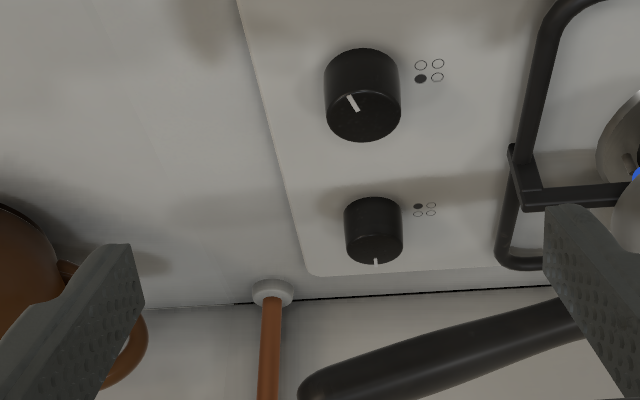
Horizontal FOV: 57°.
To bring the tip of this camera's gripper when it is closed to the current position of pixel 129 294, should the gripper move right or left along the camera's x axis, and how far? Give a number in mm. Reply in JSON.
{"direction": "left", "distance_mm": 55}

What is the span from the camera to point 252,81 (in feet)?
0.958

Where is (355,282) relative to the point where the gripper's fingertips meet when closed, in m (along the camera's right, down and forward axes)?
(0.022, 0.046, 0.284)

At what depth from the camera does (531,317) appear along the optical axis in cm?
24.8

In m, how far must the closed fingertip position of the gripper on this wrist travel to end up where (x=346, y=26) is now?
0.133

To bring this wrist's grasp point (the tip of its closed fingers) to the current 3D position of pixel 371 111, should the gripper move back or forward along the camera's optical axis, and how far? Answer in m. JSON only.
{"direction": "forward", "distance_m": 0.099}

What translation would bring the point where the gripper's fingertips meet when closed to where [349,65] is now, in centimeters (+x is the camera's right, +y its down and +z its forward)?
(0.8, -7.5, 9.9)

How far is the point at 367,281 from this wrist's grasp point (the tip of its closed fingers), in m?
0.288

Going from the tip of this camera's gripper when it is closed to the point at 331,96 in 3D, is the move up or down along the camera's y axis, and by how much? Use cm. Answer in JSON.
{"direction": "up", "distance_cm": 6.1}

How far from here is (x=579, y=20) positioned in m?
0.258

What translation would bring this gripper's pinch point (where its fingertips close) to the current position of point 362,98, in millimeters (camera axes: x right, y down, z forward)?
(14, -59, 93)

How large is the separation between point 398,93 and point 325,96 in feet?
0.107

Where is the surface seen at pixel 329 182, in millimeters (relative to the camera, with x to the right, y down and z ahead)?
(5, -10, 344)

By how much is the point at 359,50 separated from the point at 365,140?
0.041m

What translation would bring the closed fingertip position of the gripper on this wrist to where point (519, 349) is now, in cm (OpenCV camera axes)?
(7.8, 4.6, 8.3)

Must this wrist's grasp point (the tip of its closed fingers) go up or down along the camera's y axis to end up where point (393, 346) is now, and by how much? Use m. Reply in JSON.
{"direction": "down", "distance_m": 0.045}

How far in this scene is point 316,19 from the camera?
257mm

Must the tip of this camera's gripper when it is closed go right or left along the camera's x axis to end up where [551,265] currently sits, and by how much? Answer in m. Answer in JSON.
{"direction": "right", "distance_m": 0.056}

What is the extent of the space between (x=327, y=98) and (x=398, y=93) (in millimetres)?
32

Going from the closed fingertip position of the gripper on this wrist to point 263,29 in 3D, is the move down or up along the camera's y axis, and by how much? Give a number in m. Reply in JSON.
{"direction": "up", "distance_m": 0.090}
